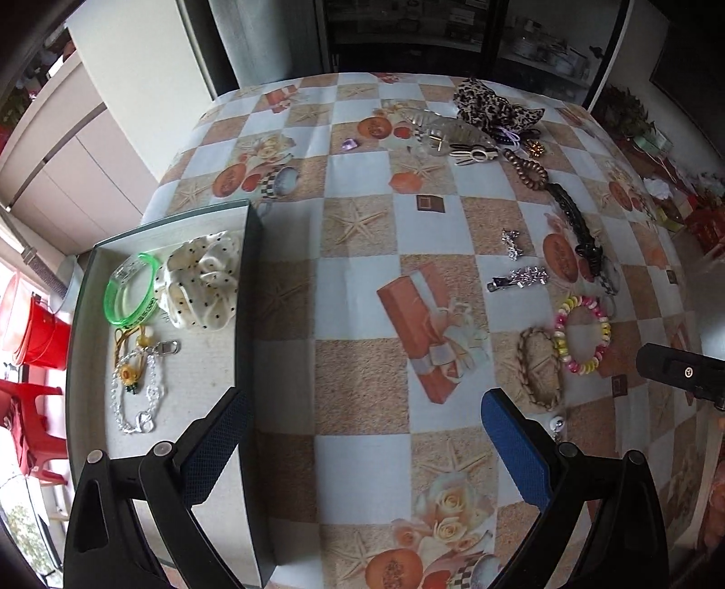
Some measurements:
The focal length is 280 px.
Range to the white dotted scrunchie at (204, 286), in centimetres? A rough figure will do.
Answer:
16 cm
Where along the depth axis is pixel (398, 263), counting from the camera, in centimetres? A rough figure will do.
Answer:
21 cm
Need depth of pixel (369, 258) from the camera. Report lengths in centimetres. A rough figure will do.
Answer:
22 cm
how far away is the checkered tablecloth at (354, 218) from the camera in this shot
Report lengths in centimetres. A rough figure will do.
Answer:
23 cm
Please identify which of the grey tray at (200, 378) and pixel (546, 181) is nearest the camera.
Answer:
the grey tray at (200, 378)
